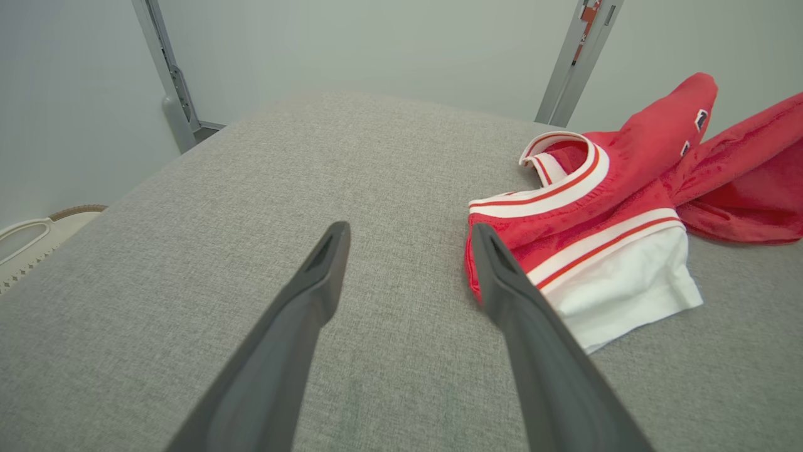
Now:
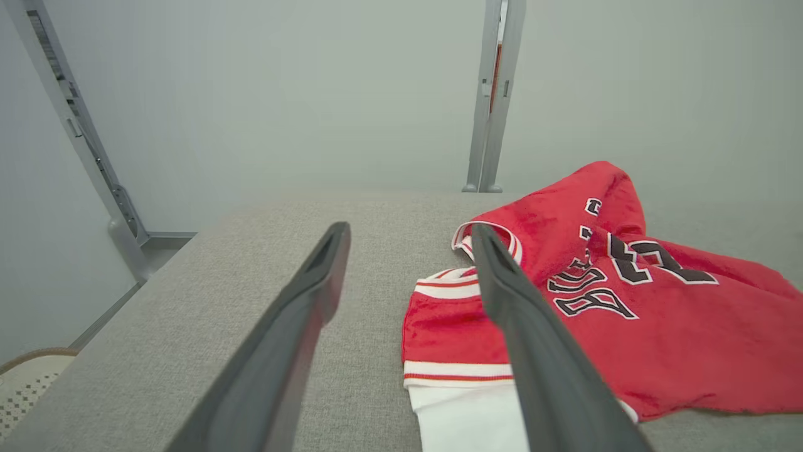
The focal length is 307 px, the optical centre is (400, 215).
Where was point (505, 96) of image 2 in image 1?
[607, 25]
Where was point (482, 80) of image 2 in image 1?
[582, 3]
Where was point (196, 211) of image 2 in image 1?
[246, 107]
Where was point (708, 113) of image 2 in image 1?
out of view
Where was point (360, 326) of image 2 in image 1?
[414, 222]
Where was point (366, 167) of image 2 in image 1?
[426, 86]
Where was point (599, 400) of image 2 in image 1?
on the gripper
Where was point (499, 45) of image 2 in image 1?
out of view
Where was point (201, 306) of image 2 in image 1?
[248, 174]
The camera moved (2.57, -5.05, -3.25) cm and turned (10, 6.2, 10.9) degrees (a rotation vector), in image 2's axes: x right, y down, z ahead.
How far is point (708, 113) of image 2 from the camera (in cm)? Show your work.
Same point in image 1: out of view, so can't triangulate
Depth ≈ 70.2 cm
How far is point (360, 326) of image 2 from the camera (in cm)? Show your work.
Same point in image 1: (414, 222)
Lens distortion: small
With the camera's turn undone = (414, 222) rotated by (-10, -6.2, -10.9) degrees = (387, 276)
Shift in y = 276 - 326 = -50 px
Pixels from centre = 276 - 215 = 61 px
Depth = (focal length · move down - pixels from centre · move ahead) / shift = (307 · (-5.05) - 61 · (-3.25)) / (-50) = (-1550.35 - (-198.25)) / (-50) = -1352.1 / (-50) = 27.0 cm
